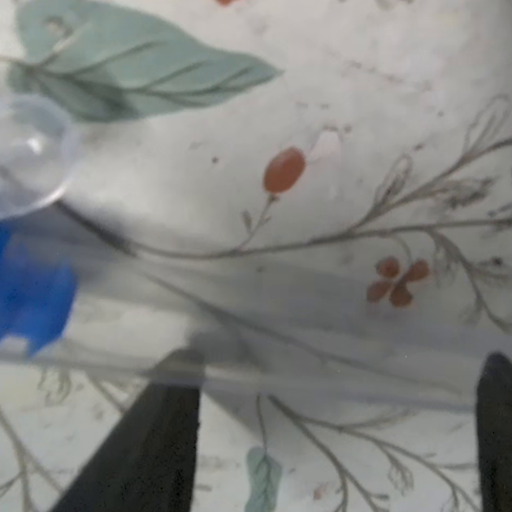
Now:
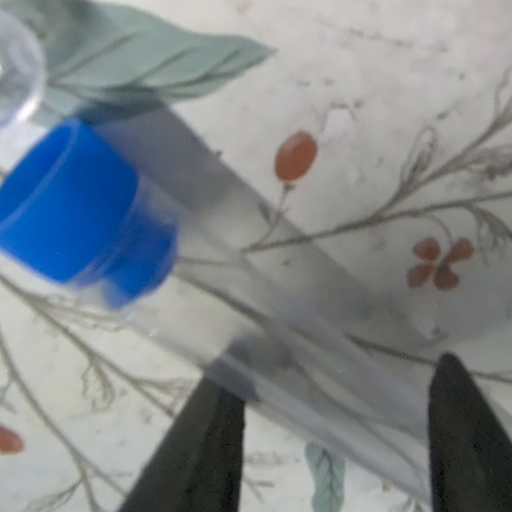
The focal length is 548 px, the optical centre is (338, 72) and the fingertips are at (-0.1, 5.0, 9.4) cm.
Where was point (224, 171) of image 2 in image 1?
[217, 177]
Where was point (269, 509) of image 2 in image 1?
out of view
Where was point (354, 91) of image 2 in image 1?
[346, 116]
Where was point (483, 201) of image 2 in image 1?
[443, 227]
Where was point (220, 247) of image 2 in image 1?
[202, 249]
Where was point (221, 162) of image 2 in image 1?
[215, 168]
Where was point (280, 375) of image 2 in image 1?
[237, 379]
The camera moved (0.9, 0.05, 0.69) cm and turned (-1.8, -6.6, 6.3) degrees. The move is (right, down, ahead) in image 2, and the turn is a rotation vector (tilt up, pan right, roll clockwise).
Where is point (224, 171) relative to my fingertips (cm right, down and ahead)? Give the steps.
In image 1: (217, 177)
Lens distortion: small
Corrected for the turn = (217, 177) rotated by (1.8, 6.6, -6.3) degrees = (293, 167)
Parallax in x = 293 − 224 = 69 px
Pixels from centre = 293 − 338 = -45 px
Depth = (focal length × move right − pixels from centre × move ahead) ÷ parallax = (548 × 0.9 − (-45) × 0.69) ÷ 69 = (493.2 − (-31.05)) ÷ 69 = 524.25 ÷ 69 = 7.6 cm
Right of the camera = (x − centre x) × depth ÷ focal length = (224 − 338) × 7.6 ÷ 548 = -1.6 cm
Down from the camera = (y − centre y) × depth ÷ focal length = (171 − 72) × 7.6 ÷ 548 = 1.4 cm
From the fingertips = (right, down, depth) − fingertips = (-1.6, 1.4, 7.6) − (-0.1, 5.0, 9.4) = (-1.5, -3.6, -1.8) cm
Is that point where the fingertips would close? no
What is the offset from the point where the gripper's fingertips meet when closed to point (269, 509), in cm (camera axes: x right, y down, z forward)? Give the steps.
In image 1: out of view, so can't triangulate
Estimated depth ≈ 11.6 cm
Right of the camera ≈ -1.4 cm
Down from the camera ≈ 8.7 cm
From the fingertips = (right, down, depth) − fingertips = (-1.4, 8.7, 11.6) − (-0.1, 5.0, 9.4) = (-1.3, 3.7, 2.2) cm
Is that point where the fingertips would close? no
